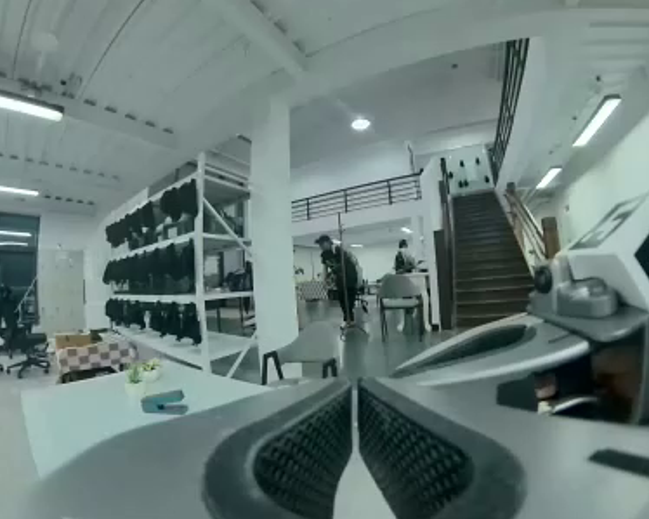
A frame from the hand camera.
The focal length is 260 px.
How far from the camera would you say pixel [311, 45] is in m? -> I'd estimate 1.76 m.
Find out if the stapler seen at [165, 407] is farther than 1 m from the camera -> no
does pixel [144, 250] exceed 4 m in distance from the camera -> no
What depth would a depth sensor at the camera report for pixel [181, 410] in m? -> Close to 0.63 m.
Say which is nearer to the lens: pixel [505, 94] or pixel [384, 25]. -> The nearer one is pixel [384, 25].
